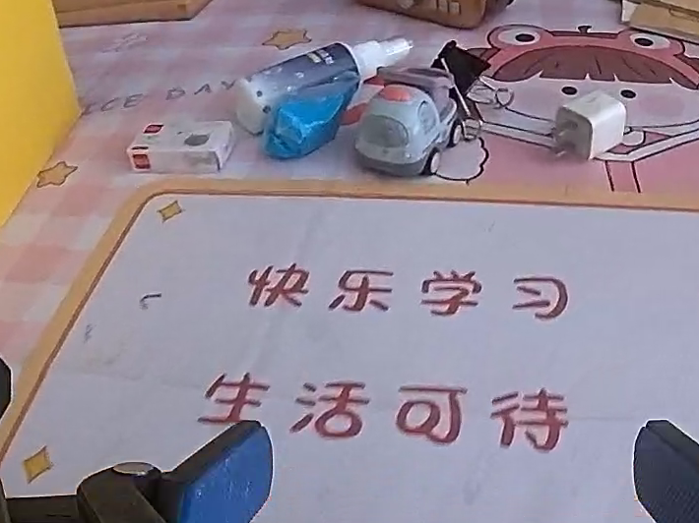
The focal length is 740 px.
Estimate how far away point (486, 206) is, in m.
0.352
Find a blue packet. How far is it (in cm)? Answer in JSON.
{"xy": [305, 122], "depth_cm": 36.8}
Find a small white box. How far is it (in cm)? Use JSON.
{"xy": [182, 146], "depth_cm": 37.2}
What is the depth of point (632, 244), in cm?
32.9
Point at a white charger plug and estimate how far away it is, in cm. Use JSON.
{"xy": [591, 127], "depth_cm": 36.5}
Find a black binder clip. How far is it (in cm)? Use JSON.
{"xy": [463, 65], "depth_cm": 38.7}
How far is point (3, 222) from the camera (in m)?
0.348
